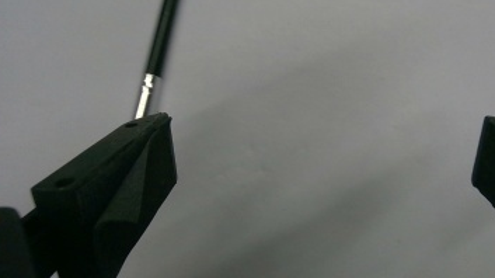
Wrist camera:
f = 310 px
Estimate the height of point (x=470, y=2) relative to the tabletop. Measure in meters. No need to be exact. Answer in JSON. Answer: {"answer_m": 0.00}
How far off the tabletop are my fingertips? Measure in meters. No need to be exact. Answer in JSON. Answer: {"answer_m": 0.02}
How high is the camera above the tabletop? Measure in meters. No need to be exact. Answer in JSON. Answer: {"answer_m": 0.13}
